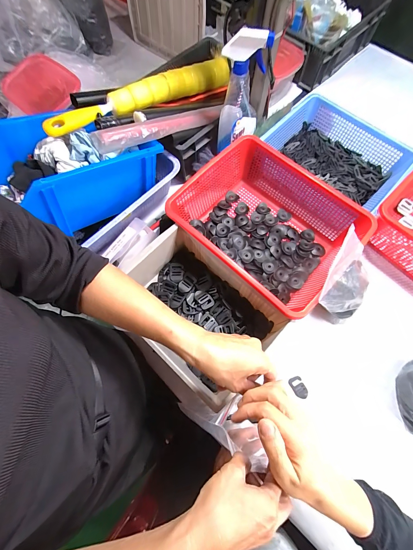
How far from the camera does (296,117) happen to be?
2.016ft

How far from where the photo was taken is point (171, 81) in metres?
0.57

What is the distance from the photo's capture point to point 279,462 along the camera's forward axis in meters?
0.23

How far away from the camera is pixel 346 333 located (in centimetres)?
50.8

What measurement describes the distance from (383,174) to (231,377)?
65.8 cm

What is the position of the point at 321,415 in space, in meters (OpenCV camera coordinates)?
(0.215, 0.263, 0.449)

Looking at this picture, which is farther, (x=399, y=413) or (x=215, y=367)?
(x=399, y=413)

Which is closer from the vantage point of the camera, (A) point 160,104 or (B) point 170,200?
(B) point 170,200

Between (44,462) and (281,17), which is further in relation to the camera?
(281,17)

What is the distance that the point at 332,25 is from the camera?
2.086 ft

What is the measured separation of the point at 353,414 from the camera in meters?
0.45

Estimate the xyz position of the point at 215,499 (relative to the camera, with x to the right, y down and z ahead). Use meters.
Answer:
(0.008, 0.205, 0.219)

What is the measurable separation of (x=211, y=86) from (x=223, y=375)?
0.75 m

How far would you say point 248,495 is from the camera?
226mm

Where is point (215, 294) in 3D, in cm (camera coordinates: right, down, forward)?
(1.9, 4.1, 51.0)

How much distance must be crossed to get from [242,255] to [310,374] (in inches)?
11.13

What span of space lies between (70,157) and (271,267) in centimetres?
47.8

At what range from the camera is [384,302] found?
1.800 ft

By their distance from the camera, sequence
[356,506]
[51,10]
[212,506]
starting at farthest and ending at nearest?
[51,10], [356,506], [212,506]

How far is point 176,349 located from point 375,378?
1.449 feet

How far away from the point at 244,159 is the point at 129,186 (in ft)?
0.92

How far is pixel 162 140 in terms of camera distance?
0.52 metres

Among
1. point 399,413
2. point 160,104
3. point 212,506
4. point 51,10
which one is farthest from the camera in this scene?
point 51,10
